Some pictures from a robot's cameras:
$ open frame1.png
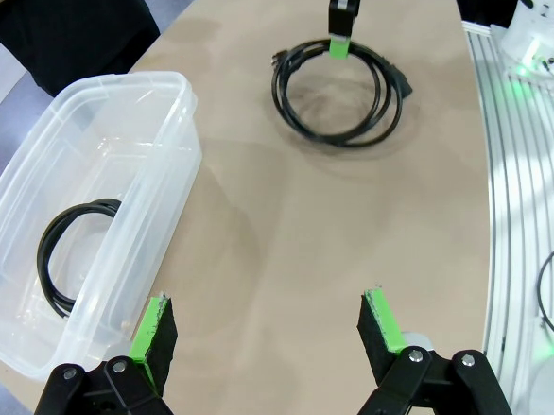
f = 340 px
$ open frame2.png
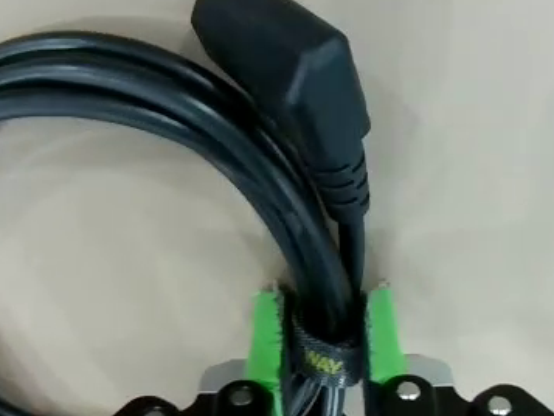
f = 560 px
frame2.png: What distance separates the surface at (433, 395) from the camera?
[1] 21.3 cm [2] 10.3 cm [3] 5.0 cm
[2]
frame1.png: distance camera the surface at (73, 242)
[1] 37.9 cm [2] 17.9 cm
[1]
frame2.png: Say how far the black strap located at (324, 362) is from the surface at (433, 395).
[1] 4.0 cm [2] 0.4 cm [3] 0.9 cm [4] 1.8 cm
[1]
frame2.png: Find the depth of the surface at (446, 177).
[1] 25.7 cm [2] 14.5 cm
[2]
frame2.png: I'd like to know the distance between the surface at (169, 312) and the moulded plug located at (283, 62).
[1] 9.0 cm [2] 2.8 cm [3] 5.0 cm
[1]
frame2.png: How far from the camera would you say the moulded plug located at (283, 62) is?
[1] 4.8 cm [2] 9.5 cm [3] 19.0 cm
[2]
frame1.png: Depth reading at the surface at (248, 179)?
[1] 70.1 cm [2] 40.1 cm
[2]
